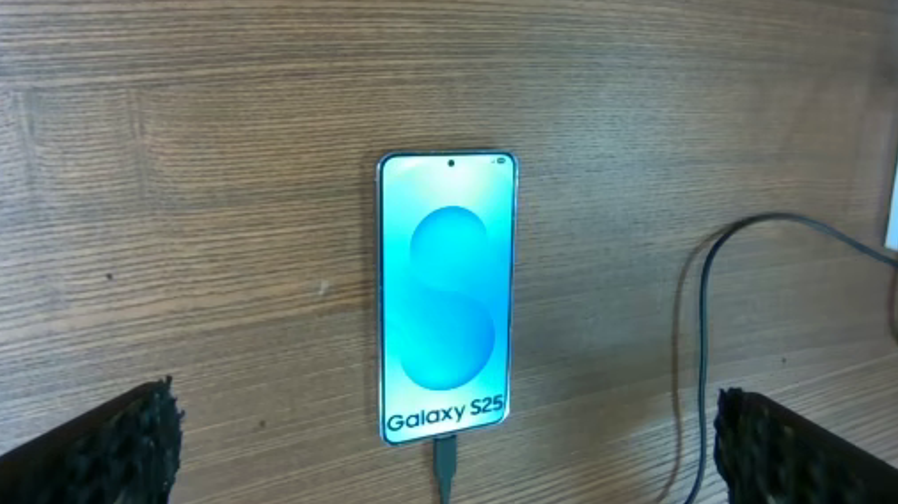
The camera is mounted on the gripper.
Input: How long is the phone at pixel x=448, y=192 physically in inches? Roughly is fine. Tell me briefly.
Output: Best guess, 6 inches.
